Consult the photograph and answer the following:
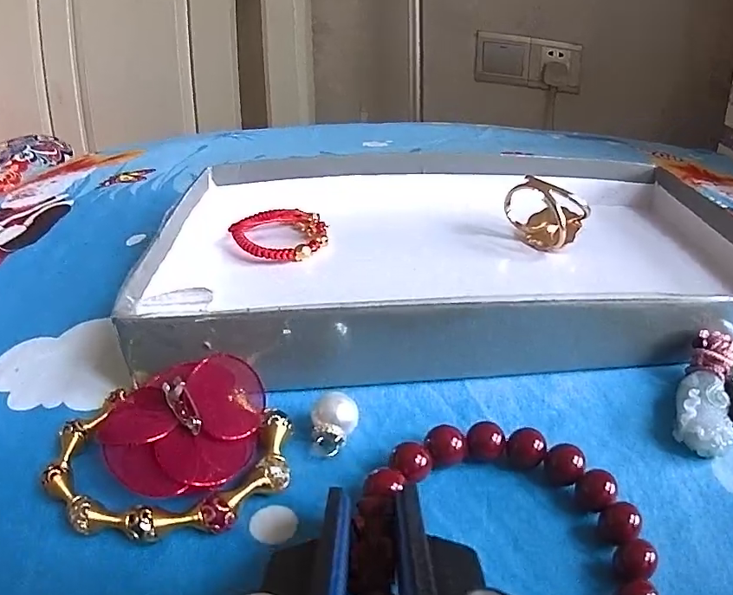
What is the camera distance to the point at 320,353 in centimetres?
16.4

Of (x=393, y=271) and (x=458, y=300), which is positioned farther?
(x=393, y=271)

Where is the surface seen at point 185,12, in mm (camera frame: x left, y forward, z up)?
(297, 769, 486)

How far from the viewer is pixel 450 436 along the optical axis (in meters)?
0.142

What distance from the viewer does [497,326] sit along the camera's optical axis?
164 mm

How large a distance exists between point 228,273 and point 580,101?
0.782m

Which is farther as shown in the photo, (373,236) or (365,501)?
(373,236)

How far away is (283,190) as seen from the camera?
0.992 feet

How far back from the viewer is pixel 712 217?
0.266 meters

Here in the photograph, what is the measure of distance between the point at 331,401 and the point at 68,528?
8.5 centimetres

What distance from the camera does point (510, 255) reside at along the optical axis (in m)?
0.256

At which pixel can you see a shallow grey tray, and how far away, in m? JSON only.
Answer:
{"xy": [463, 341], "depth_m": 0.166}

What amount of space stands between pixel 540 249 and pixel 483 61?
2.185 feet

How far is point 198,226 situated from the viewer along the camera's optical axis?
0.263m

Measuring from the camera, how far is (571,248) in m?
0.263

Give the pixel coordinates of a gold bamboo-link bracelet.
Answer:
[90,506]

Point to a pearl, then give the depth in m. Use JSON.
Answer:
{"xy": [330, 415], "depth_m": 0.149}

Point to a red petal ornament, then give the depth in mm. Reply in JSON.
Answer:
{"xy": [181, 436], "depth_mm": 129}

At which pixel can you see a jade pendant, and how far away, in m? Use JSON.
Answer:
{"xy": [710, 410], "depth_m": 0.143}

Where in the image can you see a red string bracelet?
(278, 237)

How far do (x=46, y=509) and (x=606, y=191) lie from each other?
0.341 meters

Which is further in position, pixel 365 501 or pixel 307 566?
pixel 365 501

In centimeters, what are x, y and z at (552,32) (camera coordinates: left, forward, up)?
(-29.7, 76.5, 44.5)
